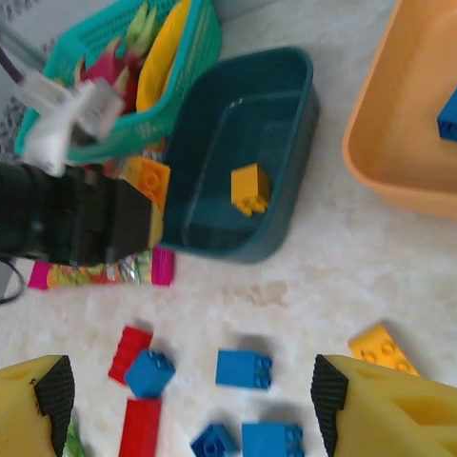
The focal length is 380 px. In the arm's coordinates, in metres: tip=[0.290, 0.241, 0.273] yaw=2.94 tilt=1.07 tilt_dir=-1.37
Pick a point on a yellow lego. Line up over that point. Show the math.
Yellow lego: pixel (249, 180)
Spot straight below the gripper: (393, 411)
Offset right in the image ≈ -0.082 m
Offset up in the image ≈ 0.226 m
Image right, in the arm's axes = (cos(yaw), sin(yaw)) = (cos(2.94), sin(2.94)) = (-0.980, 0.200)
Image up, in the arm's axes = (-sin(yaw), cos(yaw)) = (-0.200, -0.980)
Move = offset right × image right + offset up × image up = -0.082 × (-0.980, 0.200) + 0.226 × (-0.200, -0.980) = (0.035, -0.238) m
Target = tip + move = (0.290, 0.241) + (0.035, -0.238) = (0.325, 0.003) m
Length of the move = √(0.035² + (-0.238)²) = 0.241 m
Lined up before the move (within 0.02 m)? 0.241 ≥ 0.02, so no
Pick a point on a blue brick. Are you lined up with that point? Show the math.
Blue brick: pixel (149, 373)
Spot straight below the gripper: (393, 411)
Offset right in the image ≈ -0.217 m
Offset up in the image ≈ 0.041 m
Image right, in the arm's axes = (cos(yaw), sin(yaw)) = (cos(2.94), sin(2.94)) = (-0.980, 0.200)
Image up, in the arm's axes = (-sin(yaw), cos(yaw)) = (-0.200, -0.980)
Move = offset right × image right + offset up × image up = -0.217 × (-0.980, 0.200) + 0.041 × (-0.200, -0.980) = (0.204, -0.084) m
Target = tip + move = (0.290, 0.241) + (0.204, -0.084) = (0.494, 0.157) m
Length of the move = √(0.204² + (-0.084)²) = 0.221 m
Lined up (within 0.02 m)? 0.221 ≥ 0.02, so no
